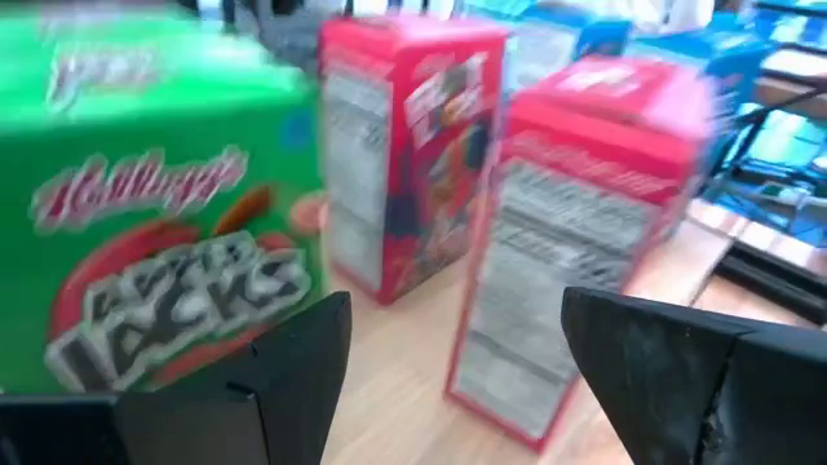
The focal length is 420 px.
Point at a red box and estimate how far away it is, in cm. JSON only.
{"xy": [592, 172], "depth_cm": 9.8}
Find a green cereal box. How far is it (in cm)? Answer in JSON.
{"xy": [159, 137], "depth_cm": 7.8}
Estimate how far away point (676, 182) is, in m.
0.09
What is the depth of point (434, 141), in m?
0.17
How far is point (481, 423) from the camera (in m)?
0.16
